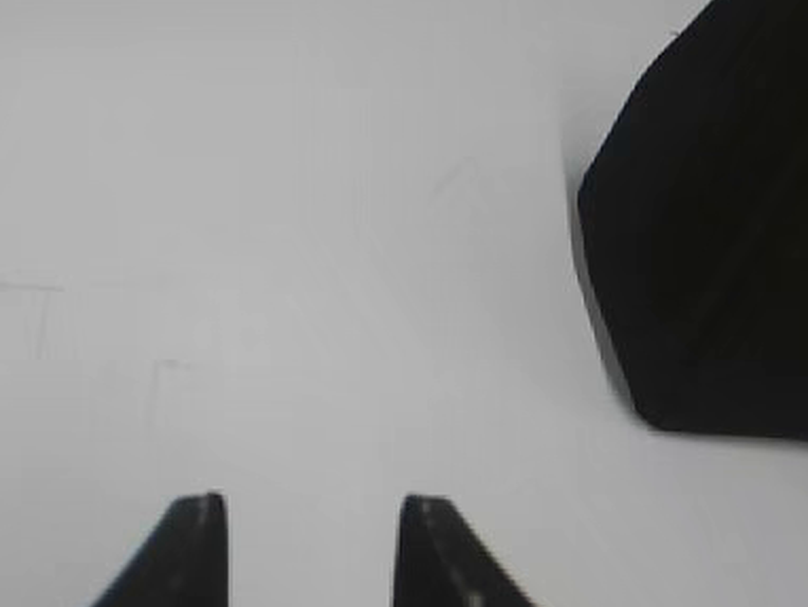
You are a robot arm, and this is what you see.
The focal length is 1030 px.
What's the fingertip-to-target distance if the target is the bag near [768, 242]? 0.247 m.
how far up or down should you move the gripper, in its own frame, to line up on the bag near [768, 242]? Down: 0.023 m.
